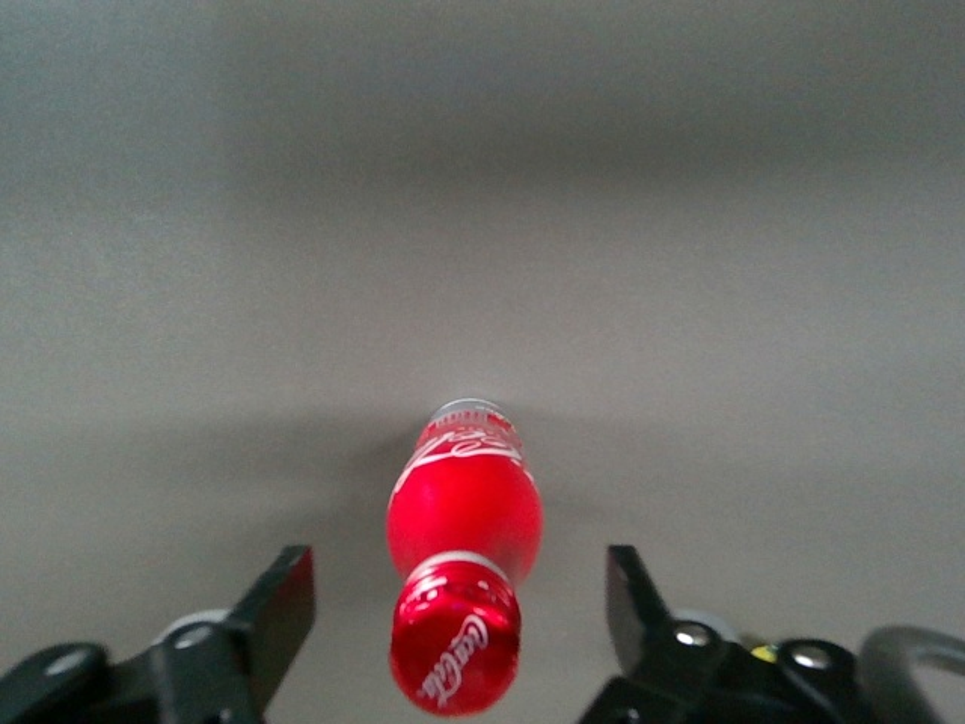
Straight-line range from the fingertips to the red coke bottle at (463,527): 0.011 m.
